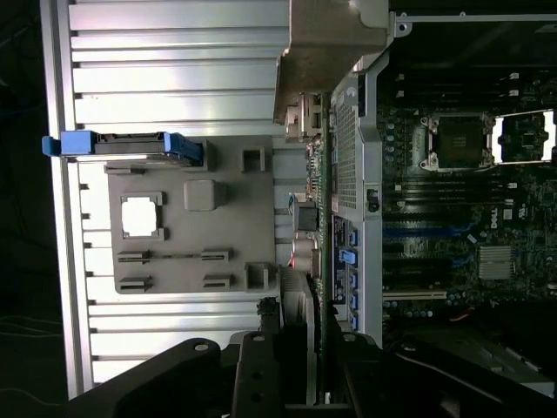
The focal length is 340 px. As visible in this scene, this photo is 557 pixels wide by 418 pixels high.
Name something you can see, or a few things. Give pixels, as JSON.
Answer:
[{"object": "gpu", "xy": [319, 219]}]

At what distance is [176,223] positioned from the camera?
1.509ft

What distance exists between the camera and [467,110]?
437 millimetres

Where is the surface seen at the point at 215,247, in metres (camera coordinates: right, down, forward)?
(-0.084, 0.046, 0.463)

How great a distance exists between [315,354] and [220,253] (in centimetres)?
33.4

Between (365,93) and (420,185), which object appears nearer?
(365,93)

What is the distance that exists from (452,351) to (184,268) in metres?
0.342

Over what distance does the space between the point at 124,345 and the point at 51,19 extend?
1.483ft

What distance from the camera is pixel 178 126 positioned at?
457 millimetres

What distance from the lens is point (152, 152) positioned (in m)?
0.306

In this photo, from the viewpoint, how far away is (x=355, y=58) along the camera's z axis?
3.80 inches

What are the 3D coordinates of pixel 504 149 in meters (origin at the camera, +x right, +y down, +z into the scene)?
(0.292, -0.082, 0.436)

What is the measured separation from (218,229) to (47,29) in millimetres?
349

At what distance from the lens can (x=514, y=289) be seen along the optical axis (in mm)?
458

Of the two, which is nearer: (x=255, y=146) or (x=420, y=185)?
(x=255, y=146)

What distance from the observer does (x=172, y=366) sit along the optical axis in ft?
0.293

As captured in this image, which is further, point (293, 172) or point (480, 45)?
point (293, 172)

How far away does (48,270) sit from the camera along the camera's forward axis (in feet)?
4.324
